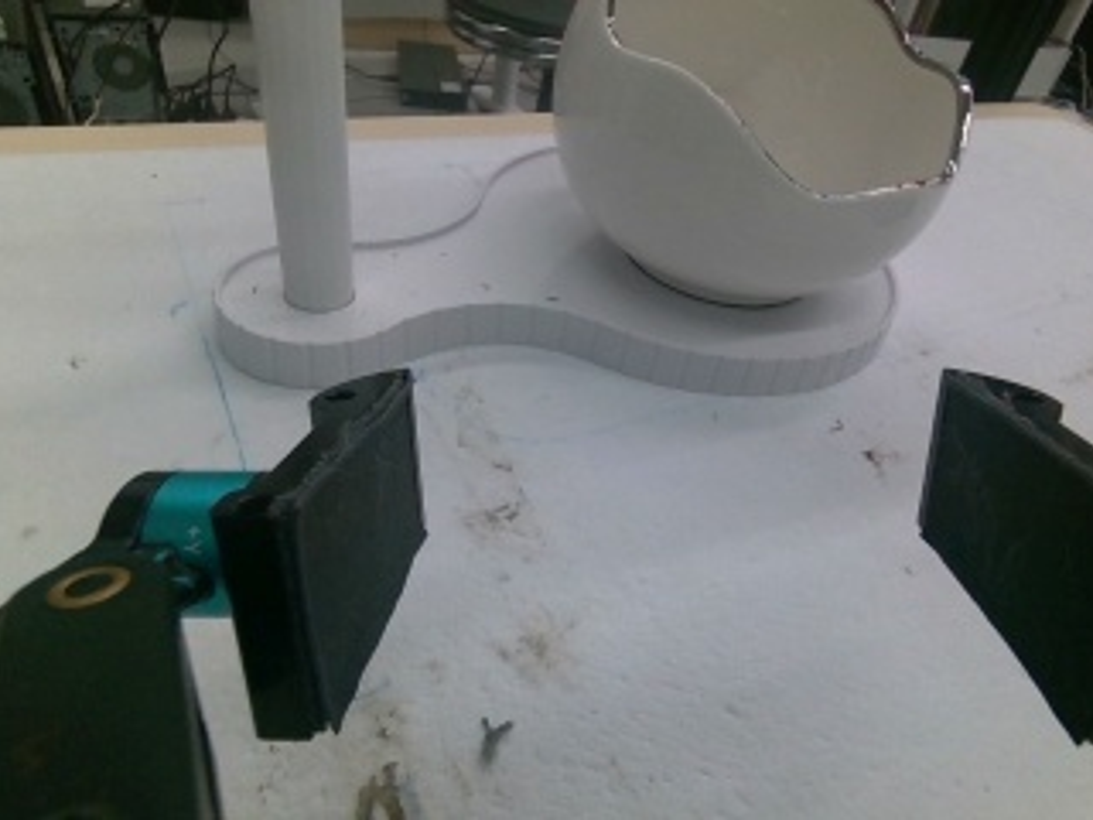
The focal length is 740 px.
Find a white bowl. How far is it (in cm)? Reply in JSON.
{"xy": [732, 189], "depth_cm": 20.6}
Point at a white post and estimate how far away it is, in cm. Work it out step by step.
Position in the image: (285, 39)
Edges: (271, 158), (346, 152)
Size in the image = √((346 - 271)² + (158 - 152)²) = 75 px
Actual size ≈ 1.9 cm
Distance from the camera = focal length × actual size / size in the image = 740 × 1.9 / 75 = 18.7 cm
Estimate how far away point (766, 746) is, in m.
0.15
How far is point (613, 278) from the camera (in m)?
0.26
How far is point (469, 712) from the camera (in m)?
0.15
